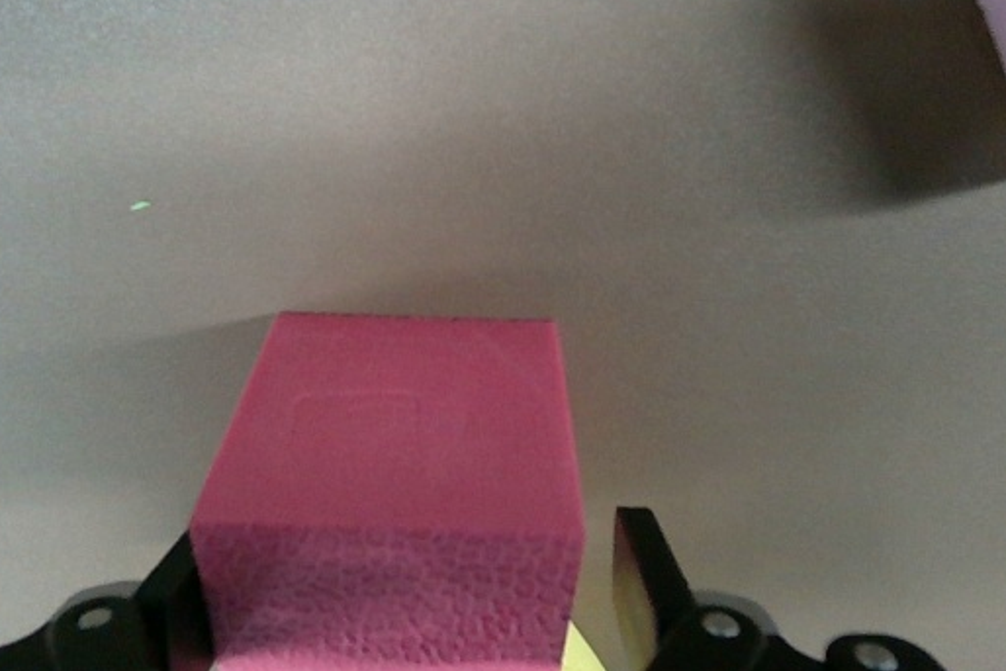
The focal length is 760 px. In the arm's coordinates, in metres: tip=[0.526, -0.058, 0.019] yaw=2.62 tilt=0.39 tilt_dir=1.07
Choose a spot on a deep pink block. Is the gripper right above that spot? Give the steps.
Deep pink block: at (384, 503)
Spot straight below the gripper: (430, 554)
Gap right in the picture ≈ -0.004 m
Gap up in the picture ≈ 0.044 m
Picture right, in the arm's axes = (cos(yaw), sin(yaw)) = (cos(2.62), sin(2.62)) = (-0.867, 0.498)
Picture up, in the arm's axes = (-sin(yaw), cos(yaw)) = (-0.498, -0.867)
Move = gap right * picture right + gap up * picture up = -0.004 * (-0.867, 0.498) + 0.044 * (-0.498, -0.867) = (-0.018, -0.040) m
Goal = tip + move = (0.526, -0.058) + (-0.018, -0.040) = (0.508, -0.098) m
Distance to move = sqrt((-0.018)^2 + (-0.040)^2) = 0.044 m
Lined up (within 0.02 m)? 0.044 >= 0.02, so no
